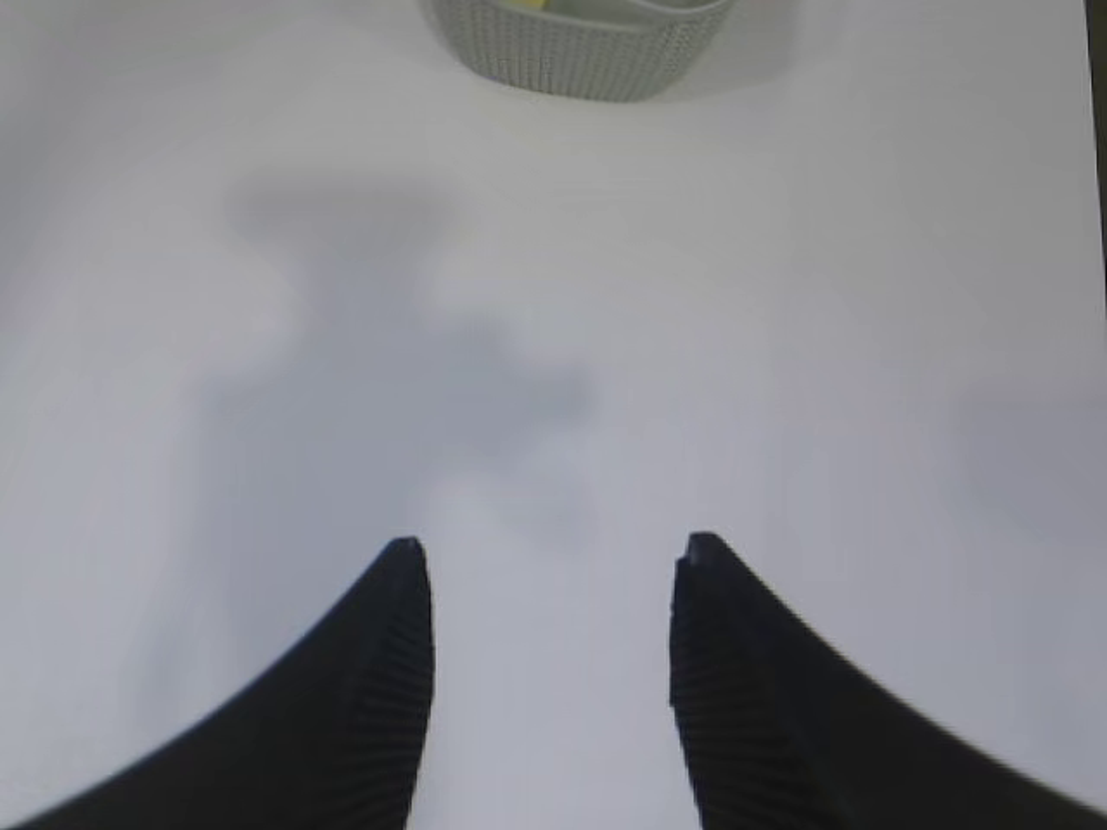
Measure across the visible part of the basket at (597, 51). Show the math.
True size ≈ 12.2 cm
Opposite edges: (455, 51), (701, 51)
Size in pixels = 701 - 455 = 246 px
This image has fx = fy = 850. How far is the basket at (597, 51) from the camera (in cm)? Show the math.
Distance = focal length · true size / size in pixels = 850 · 12.2 / 246 = 42.2 cm
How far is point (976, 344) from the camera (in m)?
0.429
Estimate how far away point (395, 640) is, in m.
0.092
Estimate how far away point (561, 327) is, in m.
0.413
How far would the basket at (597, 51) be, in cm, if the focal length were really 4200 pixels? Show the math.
Distance = focal length · true size / size in pixels = 4200 · 12.2 / 246 = 208.3 cm
